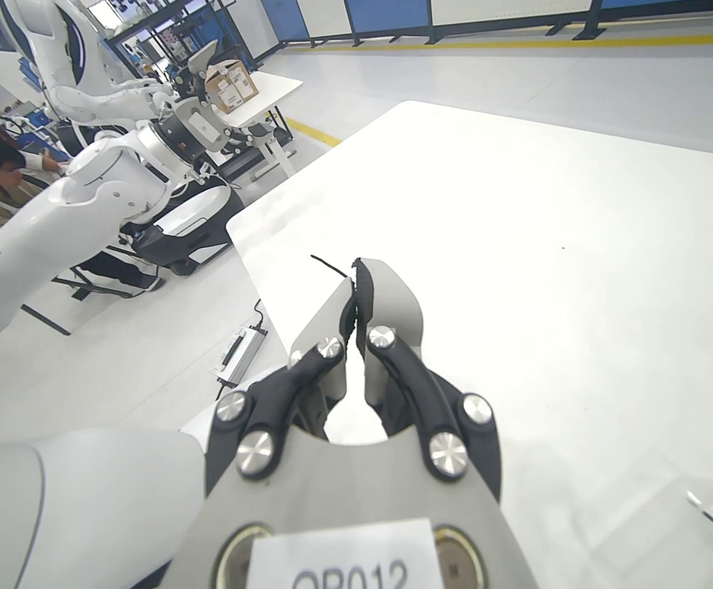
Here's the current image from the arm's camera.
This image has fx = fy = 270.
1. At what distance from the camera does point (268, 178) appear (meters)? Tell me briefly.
Maybe 2.16 meters.
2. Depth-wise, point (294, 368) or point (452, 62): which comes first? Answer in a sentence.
Point (294, 368) is nearer the lens.
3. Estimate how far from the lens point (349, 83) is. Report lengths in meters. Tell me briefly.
Depth: 2.55 meters.
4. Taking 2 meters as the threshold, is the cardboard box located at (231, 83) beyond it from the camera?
No
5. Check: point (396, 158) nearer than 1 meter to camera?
Yes
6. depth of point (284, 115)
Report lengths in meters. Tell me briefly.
About 2.72 meters from the camera.
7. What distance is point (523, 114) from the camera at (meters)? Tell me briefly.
Close to 1.45 meters.
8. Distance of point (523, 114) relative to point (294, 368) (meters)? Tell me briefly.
Close to 1.94 meters.
